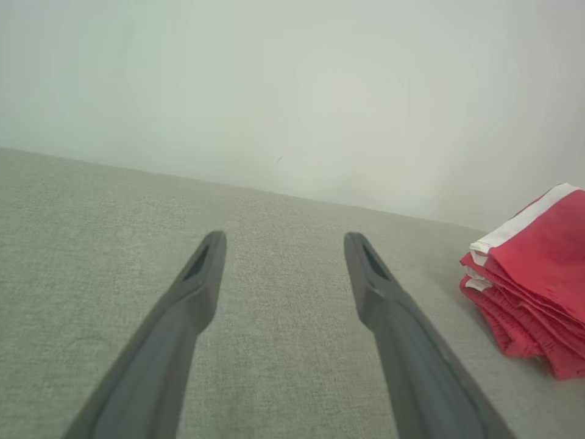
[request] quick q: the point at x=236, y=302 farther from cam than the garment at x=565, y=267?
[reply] Nope
